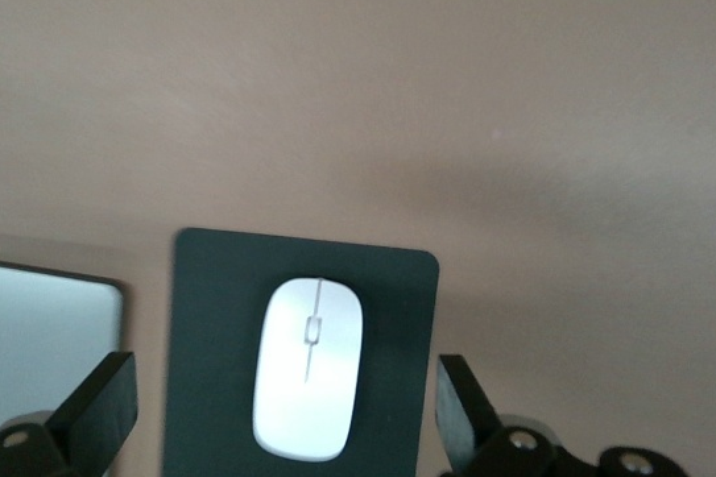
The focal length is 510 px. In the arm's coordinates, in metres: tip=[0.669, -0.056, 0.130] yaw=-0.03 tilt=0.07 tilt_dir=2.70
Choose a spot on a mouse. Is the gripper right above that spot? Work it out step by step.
Mouse: at (311, 331)
Where the gripper would land: (315, 284)
Offset right in the picture ≈ -0.003 m
Offset up in the picture ≈ -0.028 m
Picture right, in the arm's axes = (cos(yaw), sin(yaw)) = (cos(-0.03), sin(-0.03)) = (1.000, -0.030)
Picture up, in the arm's axes = (-sin(yaw), cos(yaw)) = (0.030, 1.000)
Move = offset right * picture right + offset up * picture up = -0.003 * (1.000, -0.030) + (-0.028) * (0.030, 1.000) = (-0.004, -0.028) m
Target = tip + move = (0.669, -0.056) + (-0.004, -0.028) = (0.665, -0.084) m
Distance to move = sqrt((-0.004)^2 + (-0.028)^2) = 0.028 m
Lined up (within 0.02 m)? 0.028 >= 0.02, so no
